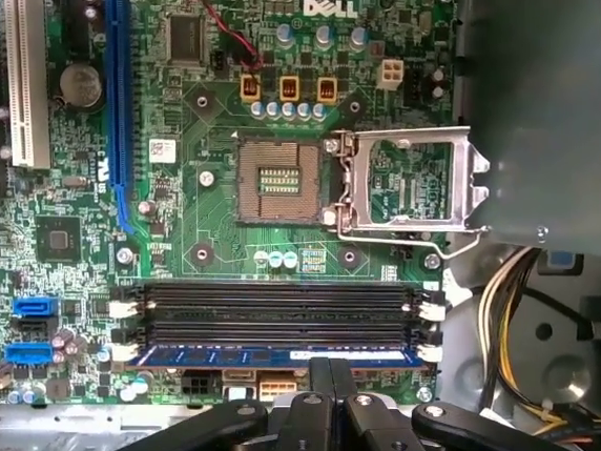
<question>If you swept your eyes up from the bottom edge of the picture, which of the processor socket or the ram would you come to first?</question>
<answer>The ram</answer>
<question>To drag a selection box from the center of the processor socket to the center of the ram in top-origin pixel coordinates, would the y displacement be negative or positive?</question>
<answer>Positive</answer>
<question>To push the green motherboard seen at <205, 225> off the farther of the photo's left and right edges, which side of it do I poke, left or right?</question>
<answer>Left</answer>
